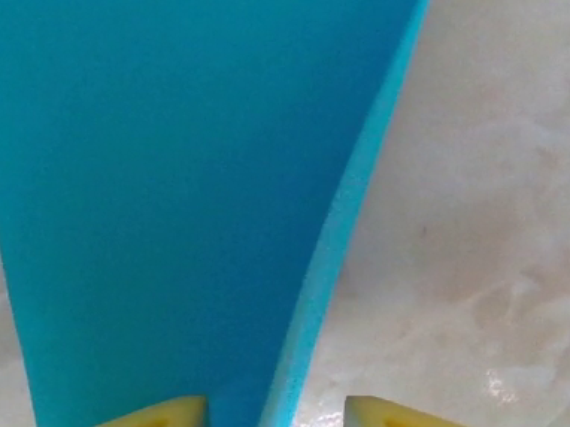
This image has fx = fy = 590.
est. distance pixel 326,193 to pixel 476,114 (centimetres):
4
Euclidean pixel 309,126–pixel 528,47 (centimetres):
5
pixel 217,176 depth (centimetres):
11
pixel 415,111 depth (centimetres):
12
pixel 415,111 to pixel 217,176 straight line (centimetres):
4
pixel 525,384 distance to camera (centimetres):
13
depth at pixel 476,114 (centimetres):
12
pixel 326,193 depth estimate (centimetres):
12
